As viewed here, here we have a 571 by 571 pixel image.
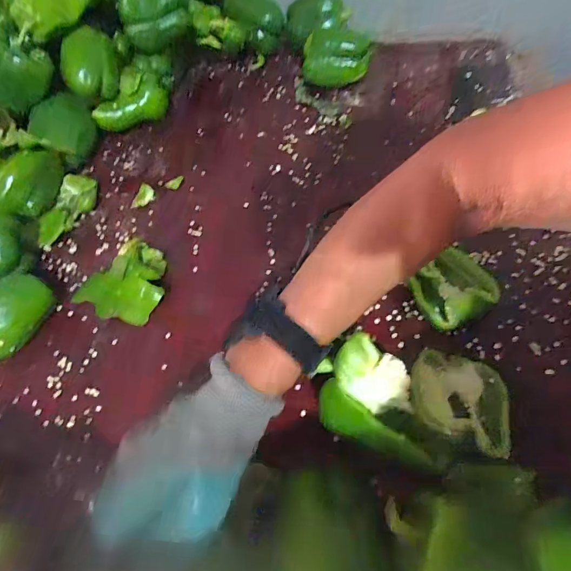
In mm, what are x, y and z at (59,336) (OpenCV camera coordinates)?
(-232, 52, 426)

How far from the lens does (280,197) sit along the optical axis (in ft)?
1.66

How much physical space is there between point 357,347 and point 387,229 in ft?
0.29

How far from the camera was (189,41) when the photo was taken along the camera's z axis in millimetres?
593

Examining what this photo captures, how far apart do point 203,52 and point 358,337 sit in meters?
0.53

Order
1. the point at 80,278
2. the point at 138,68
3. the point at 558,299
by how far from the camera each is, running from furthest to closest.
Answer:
1. the point at 138,68
2. the point at 80,278
3. the point at 558,299

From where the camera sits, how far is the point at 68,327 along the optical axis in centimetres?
43.0

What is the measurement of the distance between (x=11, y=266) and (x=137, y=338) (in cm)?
16.1

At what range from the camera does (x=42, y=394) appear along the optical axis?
0.39 meters

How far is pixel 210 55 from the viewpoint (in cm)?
62.9

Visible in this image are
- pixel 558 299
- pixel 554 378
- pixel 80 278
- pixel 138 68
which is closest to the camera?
pixel 554 378

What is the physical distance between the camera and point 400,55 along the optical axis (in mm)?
635

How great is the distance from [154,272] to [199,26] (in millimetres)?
387

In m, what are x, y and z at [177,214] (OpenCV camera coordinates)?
(-0.133, -0.087, 0.512)

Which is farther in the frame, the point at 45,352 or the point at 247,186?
the point at 247,186

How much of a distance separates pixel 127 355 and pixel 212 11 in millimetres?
491

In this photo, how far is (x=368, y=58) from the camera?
0.61m

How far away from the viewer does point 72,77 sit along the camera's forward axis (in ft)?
1.73

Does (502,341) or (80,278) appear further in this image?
(80,278)

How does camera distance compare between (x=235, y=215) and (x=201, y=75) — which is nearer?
(x=235, y=215)

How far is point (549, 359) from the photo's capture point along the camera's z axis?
0.36m

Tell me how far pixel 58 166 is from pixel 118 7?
230 millimetres

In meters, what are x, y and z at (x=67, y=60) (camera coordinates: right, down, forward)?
(-0.267, -0.276, 0.509)
